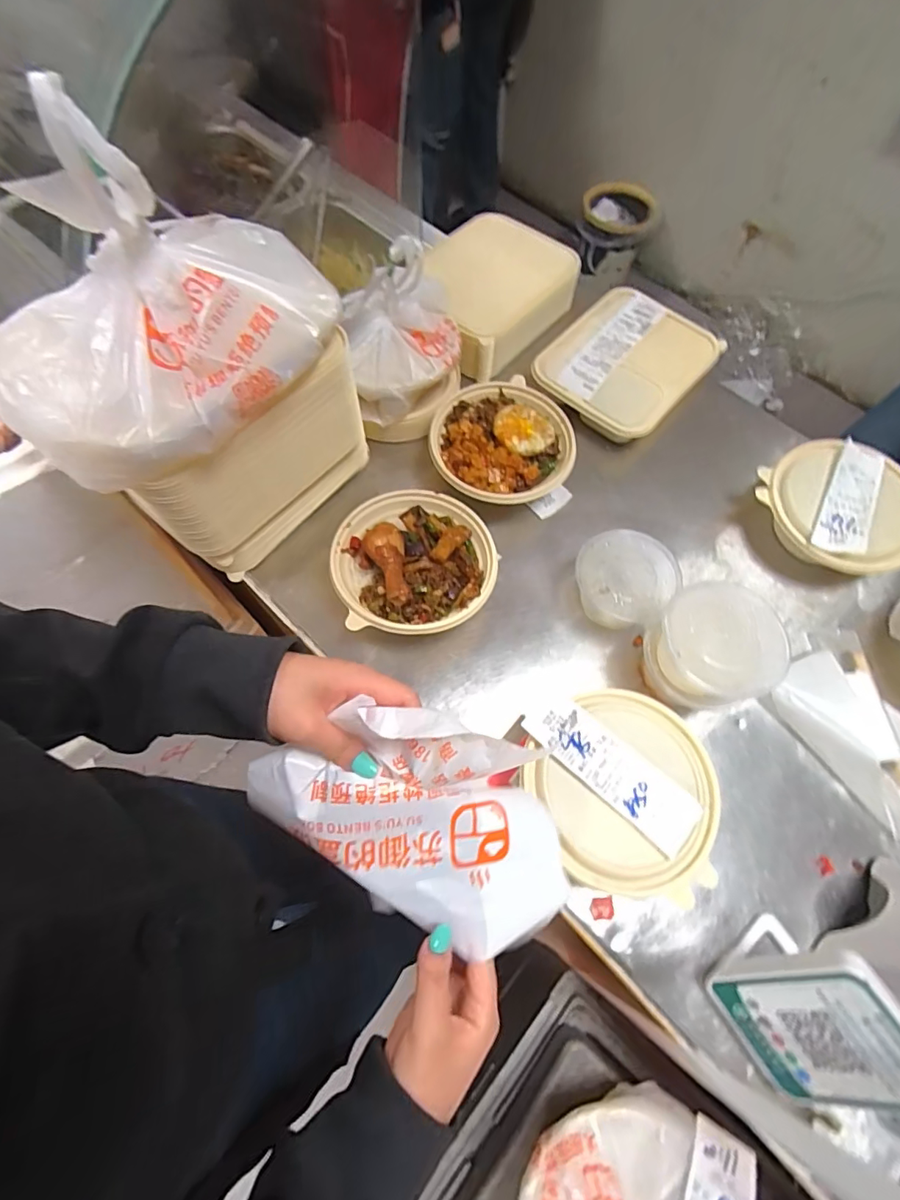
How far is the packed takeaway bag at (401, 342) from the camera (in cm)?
62.8
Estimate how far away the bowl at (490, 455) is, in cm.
65.9
